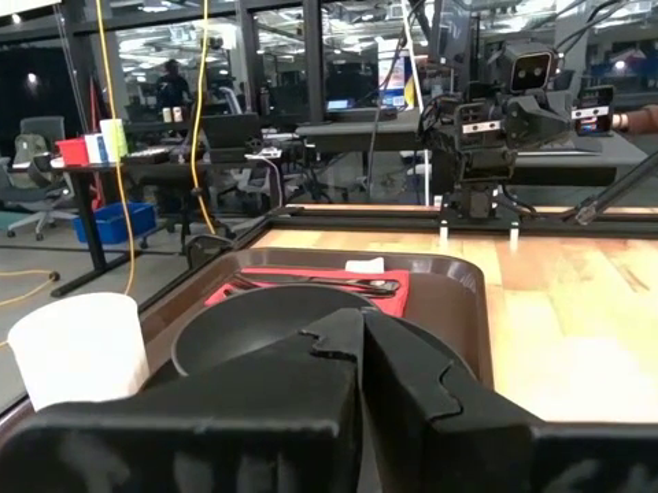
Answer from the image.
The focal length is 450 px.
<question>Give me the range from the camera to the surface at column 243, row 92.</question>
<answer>Approximately 338.5 centimeters.</answer>
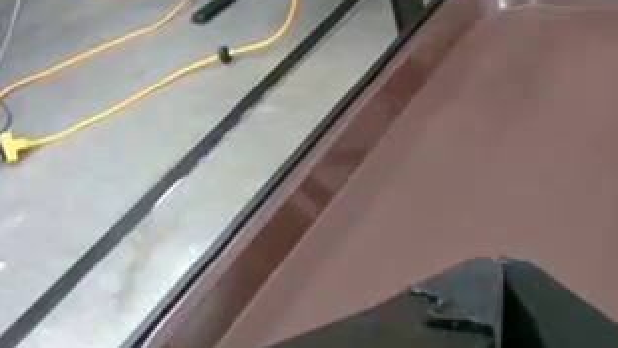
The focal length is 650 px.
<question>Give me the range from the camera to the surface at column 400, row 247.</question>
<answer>Approximately 34.2 centimeters.</answer>
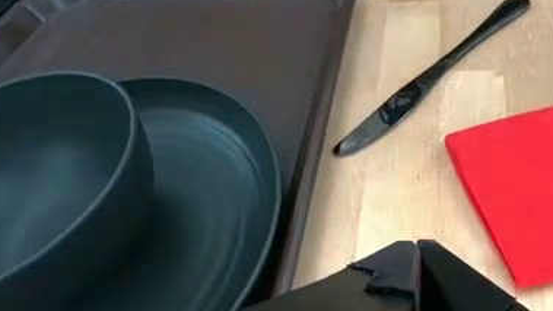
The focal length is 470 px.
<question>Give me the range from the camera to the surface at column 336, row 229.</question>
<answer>Approximately 28.4 centimeters.</answer>
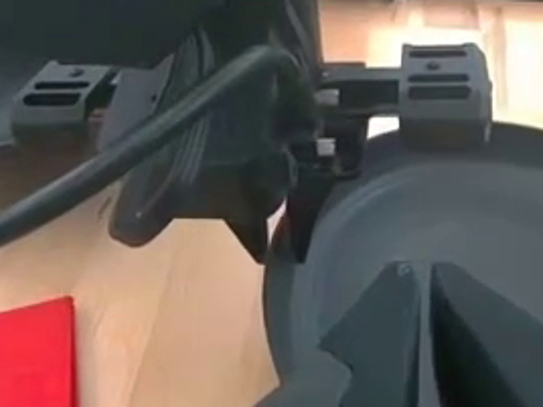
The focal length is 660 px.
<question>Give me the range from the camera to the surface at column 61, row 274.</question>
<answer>Approximately 36.9 centimeters.</answer>
